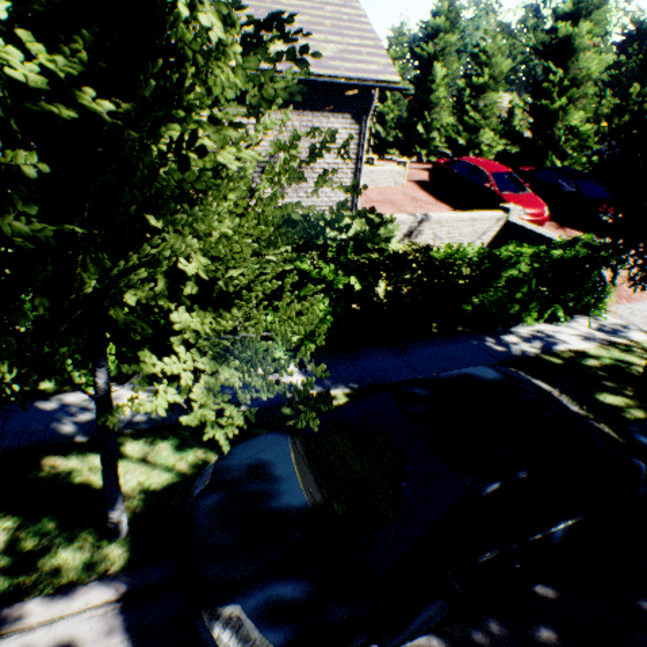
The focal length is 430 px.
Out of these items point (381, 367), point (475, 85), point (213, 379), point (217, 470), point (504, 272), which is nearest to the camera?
point (213, 379)

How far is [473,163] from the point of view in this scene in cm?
1623

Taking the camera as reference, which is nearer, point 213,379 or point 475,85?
point 213,379

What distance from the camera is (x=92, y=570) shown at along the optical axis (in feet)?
13.5

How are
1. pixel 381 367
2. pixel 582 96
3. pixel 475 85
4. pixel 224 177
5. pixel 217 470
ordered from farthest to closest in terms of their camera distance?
pixel 475 85 → pixel 582 96 → pixel 381 367 → pixel 217 470 → pixel 224 177

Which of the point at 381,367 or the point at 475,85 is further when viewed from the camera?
the point at 475,85

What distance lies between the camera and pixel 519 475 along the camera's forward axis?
377cm

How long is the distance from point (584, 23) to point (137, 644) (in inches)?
1145

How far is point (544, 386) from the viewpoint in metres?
5.06

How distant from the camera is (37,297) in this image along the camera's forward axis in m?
2.54

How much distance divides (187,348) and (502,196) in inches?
576

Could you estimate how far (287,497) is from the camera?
3.85 metres

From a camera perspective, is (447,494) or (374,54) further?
(374,54)

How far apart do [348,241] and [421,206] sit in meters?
13.1

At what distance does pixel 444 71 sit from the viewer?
98.2ft

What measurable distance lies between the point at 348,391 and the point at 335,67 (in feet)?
23.7

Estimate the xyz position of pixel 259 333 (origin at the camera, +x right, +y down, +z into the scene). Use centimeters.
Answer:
(-46, 6, 307)

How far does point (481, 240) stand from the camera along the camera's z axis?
530 inches

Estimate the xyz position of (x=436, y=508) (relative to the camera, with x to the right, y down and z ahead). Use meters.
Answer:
(0.86, 1.41, 3.59)

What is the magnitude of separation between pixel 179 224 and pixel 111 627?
11.7ft

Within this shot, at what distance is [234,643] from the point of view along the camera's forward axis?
324cm

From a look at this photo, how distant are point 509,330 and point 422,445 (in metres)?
6.53

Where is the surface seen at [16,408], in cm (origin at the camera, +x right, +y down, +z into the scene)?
(-430, 117, 589)
